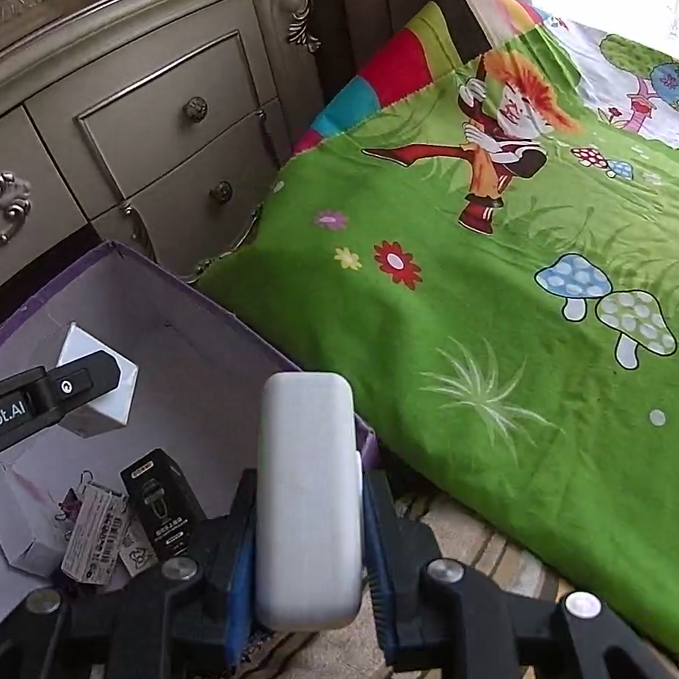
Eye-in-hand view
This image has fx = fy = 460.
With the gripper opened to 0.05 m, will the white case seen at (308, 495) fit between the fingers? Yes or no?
Yes
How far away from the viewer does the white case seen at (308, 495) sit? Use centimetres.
10 cm
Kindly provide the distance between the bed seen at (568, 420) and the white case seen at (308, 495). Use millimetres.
170 mm
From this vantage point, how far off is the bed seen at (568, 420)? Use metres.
0.21 m
